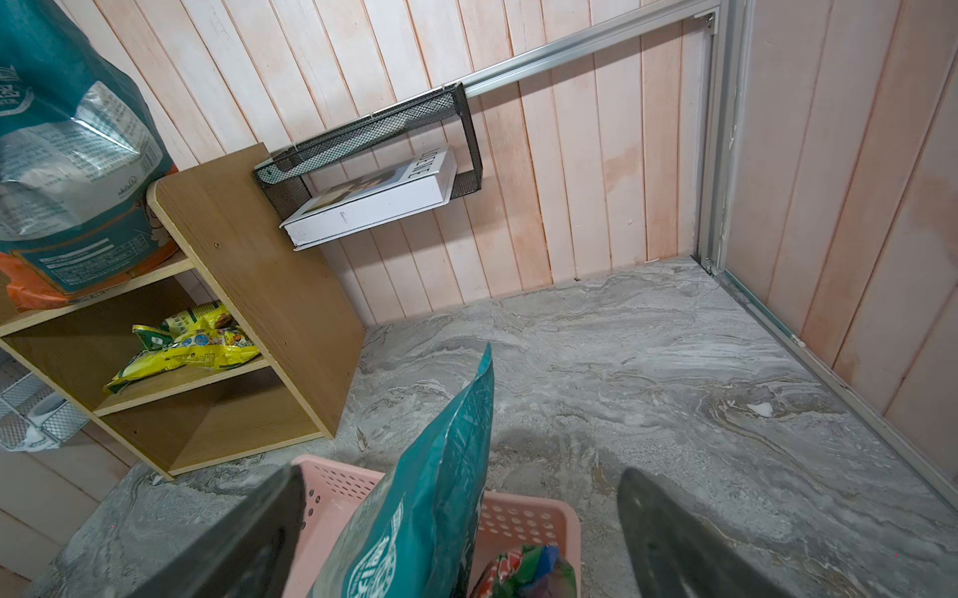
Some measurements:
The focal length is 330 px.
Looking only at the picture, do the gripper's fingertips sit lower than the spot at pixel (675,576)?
No
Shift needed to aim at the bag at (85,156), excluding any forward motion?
13.6 inches left and 2.2 inches up
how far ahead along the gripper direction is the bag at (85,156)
About 10.2 inches
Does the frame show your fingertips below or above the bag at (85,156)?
Below
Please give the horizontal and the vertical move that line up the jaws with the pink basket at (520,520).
2.2 inches right and 9.1 inches down
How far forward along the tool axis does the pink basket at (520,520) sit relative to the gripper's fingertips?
About 5.2 inches
